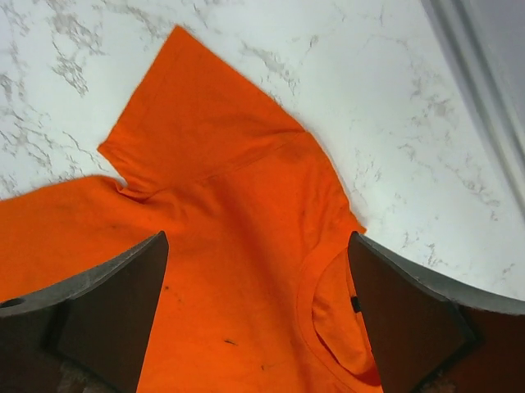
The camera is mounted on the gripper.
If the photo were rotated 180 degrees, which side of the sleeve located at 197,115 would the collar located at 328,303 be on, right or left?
left
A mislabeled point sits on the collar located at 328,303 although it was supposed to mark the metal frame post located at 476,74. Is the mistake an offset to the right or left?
left
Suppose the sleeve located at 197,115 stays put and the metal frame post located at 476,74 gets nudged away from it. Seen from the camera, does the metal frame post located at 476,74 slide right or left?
right
